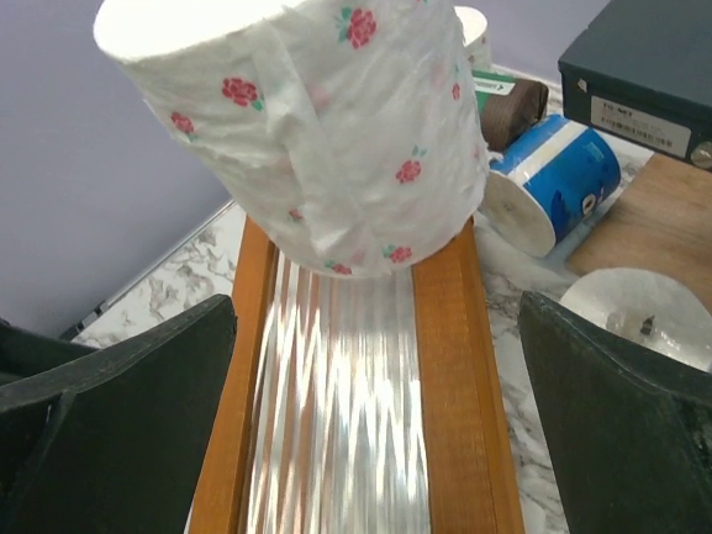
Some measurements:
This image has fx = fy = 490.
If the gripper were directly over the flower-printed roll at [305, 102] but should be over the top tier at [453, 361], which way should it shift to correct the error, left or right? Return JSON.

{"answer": "right"}

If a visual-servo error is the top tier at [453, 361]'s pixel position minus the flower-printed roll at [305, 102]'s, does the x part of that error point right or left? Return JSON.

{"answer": "right"}

